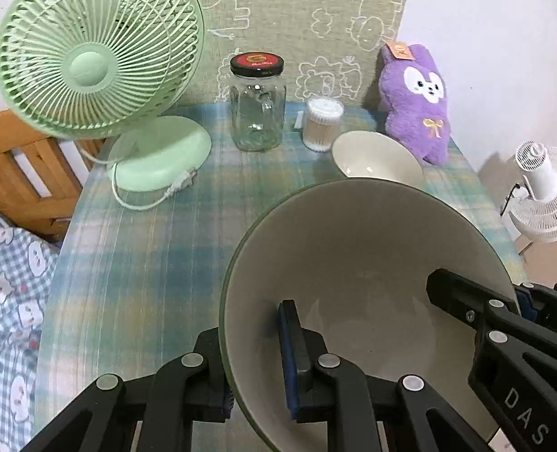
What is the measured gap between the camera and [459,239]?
0.115m

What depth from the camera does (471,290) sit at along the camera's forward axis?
0.334 feet

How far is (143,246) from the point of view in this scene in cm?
30.5

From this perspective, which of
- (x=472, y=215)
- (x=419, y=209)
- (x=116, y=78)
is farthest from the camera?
(x=472, y=215)

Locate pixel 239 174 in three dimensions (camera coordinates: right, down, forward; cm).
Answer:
(-5.5, -7.3, 38.3)

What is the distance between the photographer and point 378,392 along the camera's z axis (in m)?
0.067

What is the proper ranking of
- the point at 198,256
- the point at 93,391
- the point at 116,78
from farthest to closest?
the point at 198,256
the point at 116,78
the point at 93,391

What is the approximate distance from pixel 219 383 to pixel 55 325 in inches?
11.70

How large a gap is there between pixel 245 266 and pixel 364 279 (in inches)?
3.11

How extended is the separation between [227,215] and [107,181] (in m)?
0.203

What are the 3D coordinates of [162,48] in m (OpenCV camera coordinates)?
(-0.097, -0.155, 0.189)

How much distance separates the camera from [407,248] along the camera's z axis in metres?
0.134

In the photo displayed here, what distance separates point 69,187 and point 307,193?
0.666 metres

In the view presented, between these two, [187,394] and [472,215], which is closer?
[187,394]

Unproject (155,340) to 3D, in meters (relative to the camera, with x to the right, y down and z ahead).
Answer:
(-0.122, 0.115, 0.243)

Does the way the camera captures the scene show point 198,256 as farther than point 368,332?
Yes

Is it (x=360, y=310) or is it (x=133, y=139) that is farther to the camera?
(x=133, y=139)

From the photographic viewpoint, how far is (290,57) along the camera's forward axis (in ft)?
1.361

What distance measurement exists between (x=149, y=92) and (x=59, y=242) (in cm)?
69.7

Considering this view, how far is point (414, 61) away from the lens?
0.376m

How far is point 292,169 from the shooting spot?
0.396 meters

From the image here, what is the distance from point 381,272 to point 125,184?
35.5cm

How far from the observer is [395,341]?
0.442ft
